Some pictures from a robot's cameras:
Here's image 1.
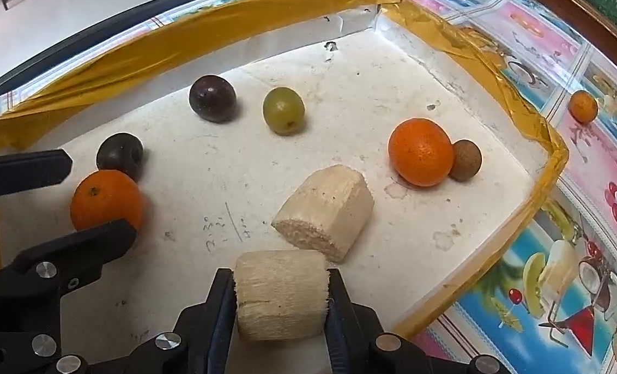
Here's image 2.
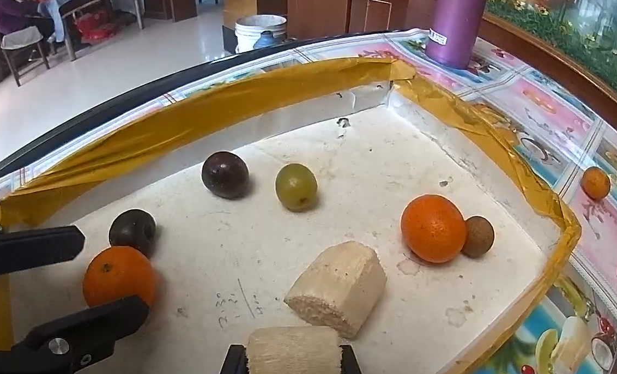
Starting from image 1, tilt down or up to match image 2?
up
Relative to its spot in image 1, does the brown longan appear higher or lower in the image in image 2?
lower
